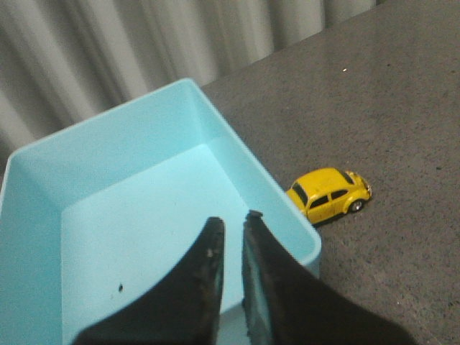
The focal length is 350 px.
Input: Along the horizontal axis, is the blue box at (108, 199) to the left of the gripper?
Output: yep
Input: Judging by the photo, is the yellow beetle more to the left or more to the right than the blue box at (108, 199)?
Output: right
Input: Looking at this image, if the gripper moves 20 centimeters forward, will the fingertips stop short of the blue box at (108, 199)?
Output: yep
